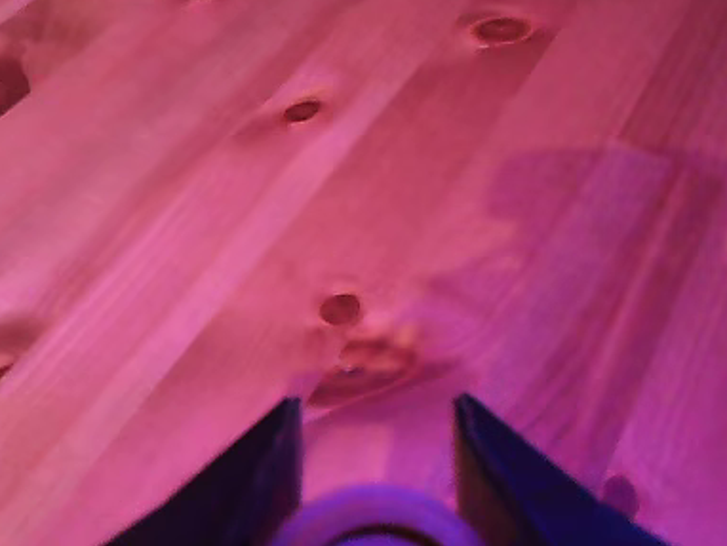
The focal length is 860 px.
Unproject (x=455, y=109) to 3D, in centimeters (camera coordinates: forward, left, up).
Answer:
(38.2, -4.1, 7.3)

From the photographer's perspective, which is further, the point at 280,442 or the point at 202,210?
the point at 202,210

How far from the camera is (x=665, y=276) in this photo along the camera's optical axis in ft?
1.076

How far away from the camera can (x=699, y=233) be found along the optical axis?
1.121 feet

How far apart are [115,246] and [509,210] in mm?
155

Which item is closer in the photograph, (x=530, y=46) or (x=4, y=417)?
(x=4, y=417)

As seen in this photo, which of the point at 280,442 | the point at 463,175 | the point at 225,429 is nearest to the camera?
the point at 280,442

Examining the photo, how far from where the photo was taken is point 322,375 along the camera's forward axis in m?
0.297

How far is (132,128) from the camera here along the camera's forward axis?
14.51 inches

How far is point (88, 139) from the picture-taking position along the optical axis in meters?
0.364

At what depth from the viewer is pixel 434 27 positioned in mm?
418

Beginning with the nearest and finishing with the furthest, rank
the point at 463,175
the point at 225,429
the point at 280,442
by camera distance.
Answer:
the point at 280,442 < the point at 225,429 < the point at 463,175

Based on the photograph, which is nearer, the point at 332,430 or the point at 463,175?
the point at 332,430

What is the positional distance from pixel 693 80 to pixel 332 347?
0.219 metres

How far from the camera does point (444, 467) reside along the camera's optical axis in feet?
0.914

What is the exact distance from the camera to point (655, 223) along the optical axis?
0.344 meters

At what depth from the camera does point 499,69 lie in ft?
1.309

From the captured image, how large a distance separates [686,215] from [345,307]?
14.2 cm

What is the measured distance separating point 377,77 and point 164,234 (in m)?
0.128

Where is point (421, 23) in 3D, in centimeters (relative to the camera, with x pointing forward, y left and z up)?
(41.9, -2.8, 12.2)

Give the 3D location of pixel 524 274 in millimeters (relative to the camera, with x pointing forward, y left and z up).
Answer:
(326, -60, -1)

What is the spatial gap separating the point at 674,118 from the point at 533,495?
31.9 cm

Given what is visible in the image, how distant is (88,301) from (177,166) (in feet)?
0.240
